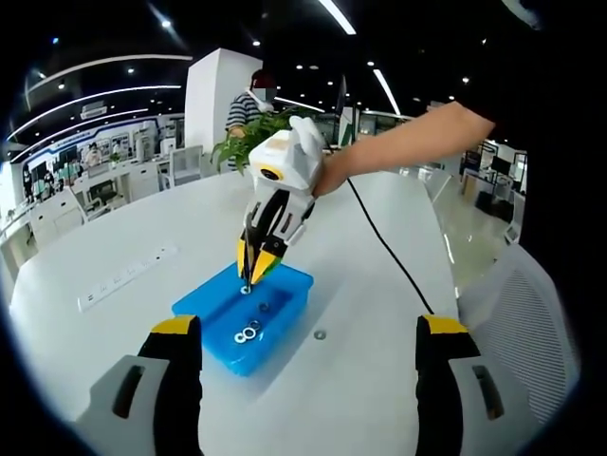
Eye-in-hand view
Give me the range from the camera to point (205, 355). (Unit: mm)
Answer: 193mm
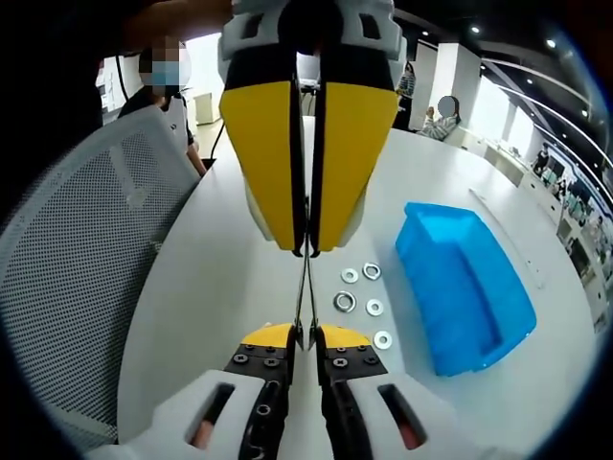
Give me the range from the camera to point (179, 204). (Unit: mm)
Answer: 258mm
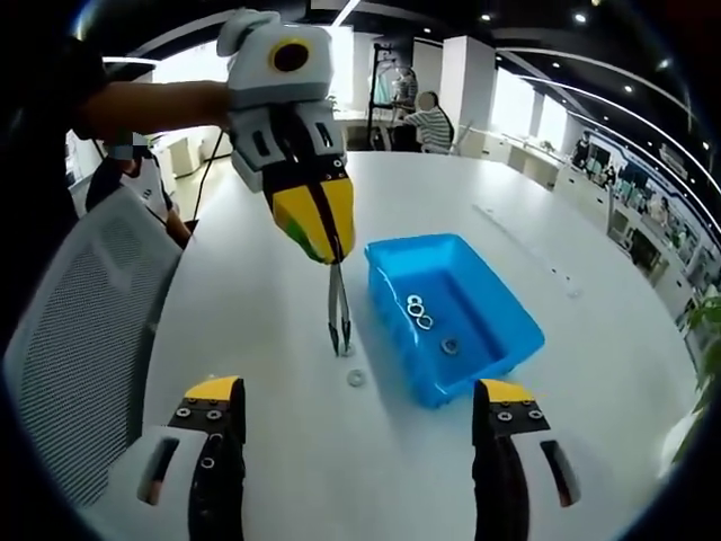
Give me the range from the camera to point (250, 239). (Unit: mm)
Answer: 334mm
